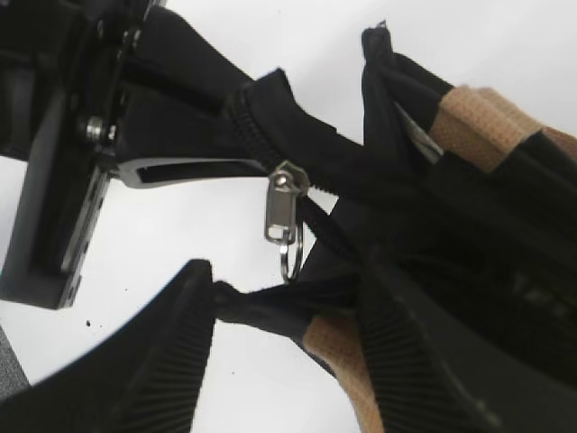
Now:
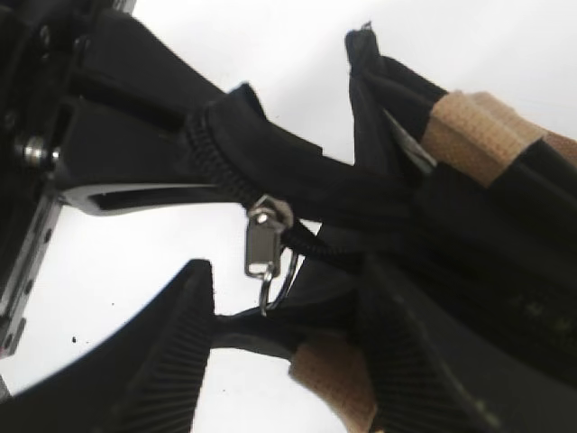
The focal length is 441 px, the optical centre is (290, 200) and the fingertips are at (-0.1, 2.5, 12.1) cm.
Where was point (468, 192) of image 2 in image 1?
[472, 178]
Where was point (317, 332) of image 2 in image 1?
[328, 308]
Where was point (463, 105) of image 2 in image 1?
[469, 98]
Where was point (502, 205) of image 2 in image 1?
[503, 190]
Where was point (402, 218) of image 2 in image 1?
[411, 201]
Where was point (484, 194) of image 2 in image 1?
[487, 181]
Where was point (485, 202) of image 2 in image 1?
[488, 188]
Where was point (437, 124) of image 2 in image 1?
[445, 115]
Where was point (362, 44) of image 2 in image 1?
[377, 41]
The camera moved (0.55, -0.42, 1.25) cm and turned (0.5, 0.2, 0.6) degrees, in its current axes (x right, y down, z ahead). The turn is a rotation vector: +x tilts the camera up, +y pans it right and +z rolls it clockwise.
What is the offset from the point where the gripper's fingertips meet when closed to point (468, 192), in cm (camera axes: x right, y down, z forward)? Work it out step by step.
Same point in image 1: (472, 178)
Lens distortion: small
Without the rotation = (472, 178) rotated by (-0.5, -0.2, -0.6) degrees = (470, 180)
Disparity in y = 180 - 192 = -12 px
Pixels from centre = 180 - 200 = -20 px
Depth = (focal length * move down - pixels from centre * move ahead) / disparity = (441 * (-0.42) - (-20) * 1.25) / (-12) = (-185.22 - (-25)) / (-12) = -160.22 / (-12) = 13.4 cm
Right of the camera = (x - centre x) * depth / focal length = (468 - 290) * 13.4 / 441 = 5.4 cm
Down from the camera = (y - centre y) * depth / focal length = (192 - 200) * 13.4 / 441 = -0.2 cm
From the fingertips = (right, down, depth) - fingertips = (5.4, -0.2, 13.4) - (-0.1, 2.5, 12.1) = (5.5, -2.7, 1.3) cm
Would the fingertips close on that exact spot? no
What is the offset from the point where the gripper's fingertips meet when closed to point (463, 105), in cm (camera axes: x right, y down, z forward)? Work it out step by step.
Same point in image 1: (469, 98)
Lens distortion: small
Without the rotation = (469, 98) rotated by (-0.5, -0.2, -0.6) degrees = (466, 100)
Disparity in y = 100 - 105 = -5 px, too small to triangulate
Depth ≈ 12.7 cm
Right of the camera = (x - centre x) * depth / focal length = (463 - 290) * 12.7 / 441 = 5.0 cm
Down from the camera = (y - centre y) * depth / focal length = (105 - 200) * 12.7 / 441 = -2.7 cm
From the fingertips = (right, down, depth) - fingertips = (5.0, -2.7, 12.7) - (-0.1, 2.5, 12.1) = (5.1, -5.2, 0.6) cm
Would the fingertips close on that exact spot? no
